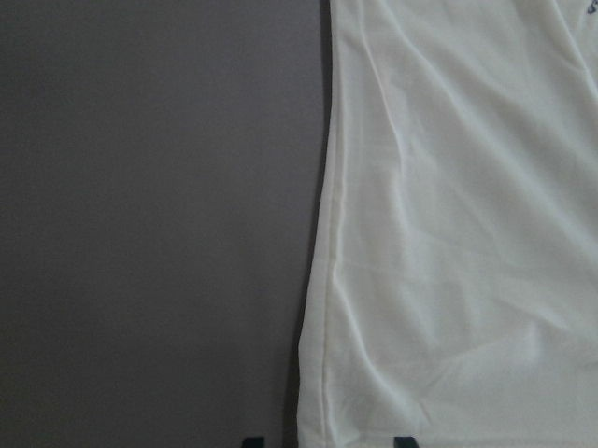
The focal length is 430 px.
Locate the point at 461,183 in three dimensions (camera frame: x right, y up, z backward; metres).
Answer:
(0.070, 0.019, -0.188)

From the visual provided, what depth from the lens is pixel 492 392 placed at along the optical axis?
182 mm

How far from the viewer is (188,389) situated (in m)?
0.15

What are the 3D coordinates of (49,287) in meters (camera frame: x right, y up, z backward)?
(-0.084, -0.020, -0.146)

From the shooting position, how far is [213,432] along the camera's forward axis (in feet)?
0.51

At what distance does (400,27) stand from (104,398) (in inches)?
7.35

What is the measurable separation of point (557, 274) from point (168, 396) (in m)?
0.17

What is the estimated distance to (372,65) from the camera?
18.4cm

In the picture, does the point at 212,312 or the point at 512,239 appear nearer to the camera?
the point at 212,312

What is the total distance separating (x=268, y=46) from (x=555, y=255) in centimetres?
15.6

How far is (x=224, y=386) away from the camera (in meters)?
0.16

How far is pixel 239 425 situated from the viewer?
0.16m

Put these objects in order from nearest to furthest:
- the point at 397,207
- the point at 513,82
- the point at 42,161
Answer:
the point at 42,161 → the point at 397,207 → the point at 513,82

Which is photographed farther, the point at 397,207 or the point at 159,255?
the point at 397,207

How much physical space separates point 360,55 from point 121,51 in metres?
0.10

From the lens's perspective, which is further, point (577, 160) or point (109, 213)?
point (577, 160)

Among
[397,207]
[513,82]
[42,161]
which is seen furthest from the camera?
[513,82]

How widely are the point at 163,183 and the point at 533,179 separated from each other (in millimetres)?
161

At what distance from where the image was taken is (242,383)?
0.16 meters

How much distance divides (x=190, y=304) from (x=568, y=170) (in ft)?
0.59

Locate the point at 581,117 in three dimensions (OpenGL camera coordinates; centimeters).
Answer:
(13.4, 5.2, -20.6)

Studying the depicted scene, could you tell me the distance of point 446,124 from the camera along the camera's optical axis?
189 millimetres

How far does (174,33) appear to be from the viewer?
0.17 metres
